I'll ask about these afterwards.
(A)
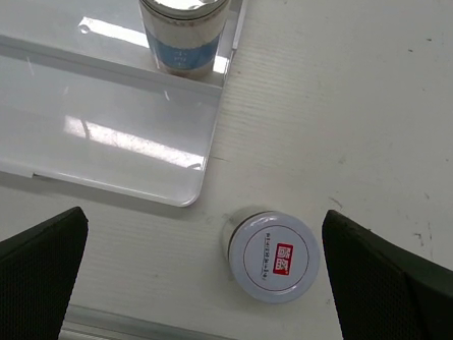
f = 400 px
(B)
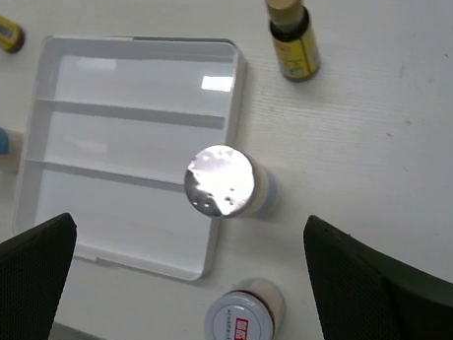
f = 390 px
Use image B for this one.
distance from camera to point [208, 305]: 44.4 cm.
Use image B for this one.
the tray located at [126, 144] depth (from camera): 48.9 cm.
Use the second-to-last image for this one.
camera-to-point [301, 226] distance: 27.1 cm.
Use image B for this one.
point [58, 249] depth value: 13.0 cm.
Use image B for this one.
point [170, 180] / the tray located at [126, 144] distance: 7.9 cm.
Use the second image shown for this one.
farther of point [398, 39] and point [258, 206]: Point [398, 39].
